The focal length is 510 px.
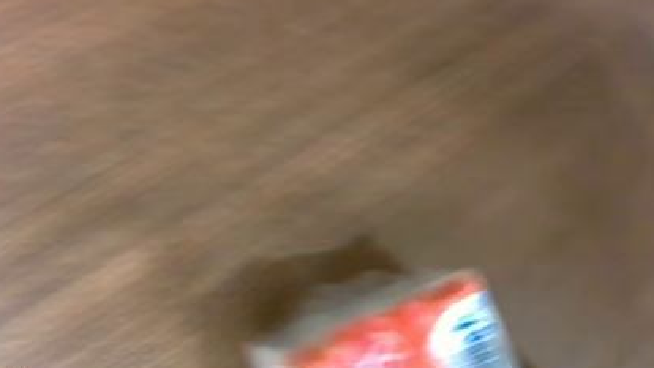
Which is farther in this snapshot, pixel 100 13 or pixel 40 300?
pixel 100 13

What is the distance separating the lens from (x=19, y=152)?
14.9cm

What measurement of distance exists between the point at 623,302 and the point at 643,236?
3.1 cm

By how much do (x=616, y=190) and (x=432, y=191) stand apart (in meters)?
0.09

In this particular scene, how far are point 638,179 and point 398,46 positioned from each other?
0.395 feet

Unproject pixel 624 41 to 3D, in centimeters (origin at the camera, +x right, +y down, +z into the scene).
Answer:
(13.3, -6.3, 24.7)

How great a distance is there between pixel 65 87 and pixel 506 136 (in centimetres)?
16.4

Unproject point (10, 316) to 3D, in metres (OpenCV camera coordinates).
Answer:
(-0.092, 0.038, 0.138)

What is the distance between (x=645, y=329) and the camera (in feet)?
0.71

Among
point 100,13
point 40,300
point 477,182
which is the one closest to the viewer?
point 40,300

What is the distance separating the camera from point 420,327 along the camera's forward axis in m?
0.14

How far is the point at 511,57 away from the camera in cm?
22.2

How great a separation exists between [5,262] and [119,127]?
0.05m

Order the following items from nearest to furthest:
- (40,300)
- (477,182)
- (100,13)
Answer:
(40,300) < (100,13) < (477,182)

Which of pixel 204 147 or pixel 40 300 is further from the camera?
pixel 204 147

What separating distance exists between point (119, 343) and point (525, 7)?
0.21 meters

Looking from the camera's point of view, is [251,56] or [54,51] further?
[251,56]

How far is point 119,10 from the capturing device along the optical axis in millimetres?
170

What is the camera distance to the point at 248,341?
0.525 feet

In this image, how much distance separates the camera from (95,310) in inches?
5.77

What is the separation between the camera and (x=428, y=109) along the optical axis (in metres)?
0.20

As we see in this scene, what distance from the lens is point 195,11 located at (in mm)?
179

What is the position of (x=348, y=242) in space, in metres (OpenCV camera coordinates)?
(0.007, 0.021, 0.180)
